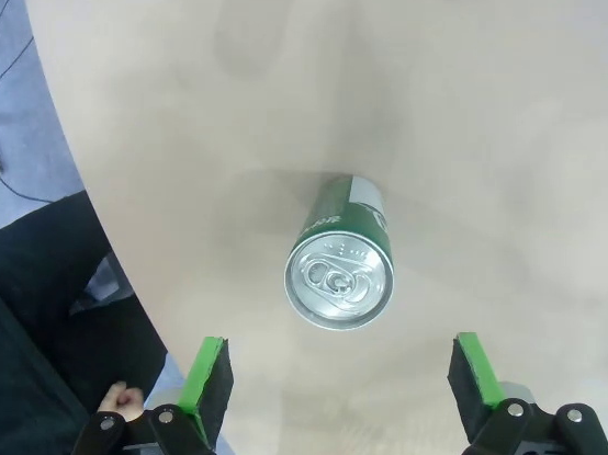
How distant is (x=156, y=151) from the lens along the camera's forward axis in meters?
0.310

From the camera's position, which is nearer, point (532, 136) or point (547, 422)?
point (547, 422)

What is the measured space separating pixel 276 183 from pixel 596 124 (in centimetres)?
26.3

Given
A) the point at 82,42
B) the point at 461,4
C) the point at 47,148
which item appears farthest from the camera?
the point at 47,148

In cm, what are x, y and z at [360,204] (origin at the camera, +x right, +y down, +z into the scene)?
(3.1, -1.3, 22.0)

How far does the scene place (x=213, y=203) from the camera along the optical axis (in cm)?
31.7

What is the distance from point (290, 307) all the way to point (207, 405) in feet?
0.760

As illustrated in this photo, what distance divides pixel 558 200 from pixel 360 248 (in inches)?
8.20

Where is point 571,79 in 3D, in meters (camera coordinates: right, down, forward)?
(0.203, -0.116, 0.242)

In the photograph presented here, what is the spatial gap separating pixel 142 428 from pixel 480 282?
286 millimetres

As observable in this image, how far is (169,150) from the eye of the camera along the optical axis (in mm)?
308

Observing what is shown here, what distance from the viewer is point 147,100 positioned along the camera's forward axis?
29.7 centimetres

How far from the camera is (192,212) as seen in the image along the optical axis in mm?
322

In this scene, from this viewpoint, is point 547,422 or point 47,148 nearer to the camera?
point 547,422

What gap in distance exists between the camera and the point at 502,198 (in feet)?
0.922

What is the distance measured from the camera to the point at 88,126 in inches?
12.30

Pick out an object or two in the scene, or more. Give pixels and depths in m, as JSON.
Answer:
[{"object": "green can", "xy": [338, 281], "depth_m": 0.176}]

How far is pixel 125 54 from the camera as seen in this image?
11.26 inches
